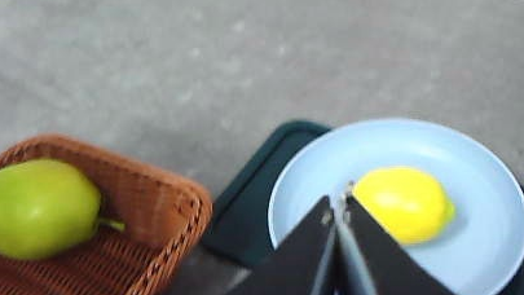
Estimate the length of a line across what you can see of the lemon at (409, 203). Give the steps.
Real span ≈ 6.5 cm
Endpoints: (376, 170), (439, 233)
Span in pixels = sqrt((439 - 376)^2 + (233 - 170)^2) = 89 px
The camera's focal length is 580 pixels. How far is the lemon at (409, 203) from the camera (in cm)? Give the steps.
Depth = focal length * real span / span in pixels = 580 * 6.5 / 89 = 42.4 cm
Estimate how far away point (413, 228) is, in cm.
42.2
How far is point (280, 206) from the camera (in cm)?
46.7
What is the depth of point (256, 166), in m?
0.533
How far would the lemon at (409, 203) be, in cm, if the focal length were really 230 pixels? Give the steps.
Depth = focal length * real span / span in pixels = 230 * 6.5 / 89 = 16.8 cm
